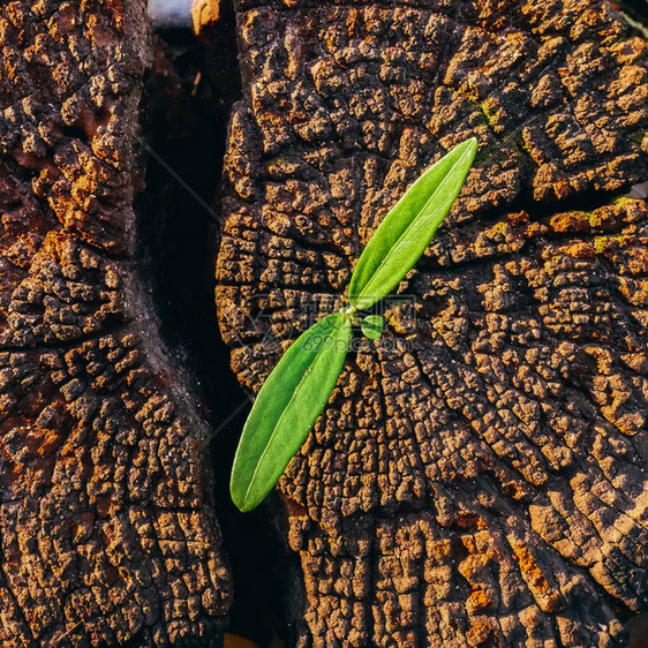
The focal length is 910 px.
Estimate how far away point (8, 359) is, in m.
0.158
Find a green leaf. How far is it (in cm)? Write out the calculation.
Location: (287, 407)
Endpoints: (236, 504), (340, 313)
Size in the image = sqrt((340 - 236)^2 + (504 - 313)^2) = 217 px
Real size ≈ 3.6 cm
Depth = focal length * real size / size in the image = 910 * 3.6 / 217 = 15.1 cm
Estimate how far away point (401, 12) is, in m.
0.159
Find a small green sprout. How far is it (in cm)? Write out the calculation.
Location: (333, 331)
Endpoints: (233, 497), (468, 141)
Size in the image = sqrt((468 - 233)^2 + (497 - 141)^2) = 427 px
Real size ≈ 7.1 cm
Depth = focal length * real size / size in the image = 910 * 7.1 / 427 = 15.1 cm
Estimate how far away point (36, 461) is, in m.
0.159
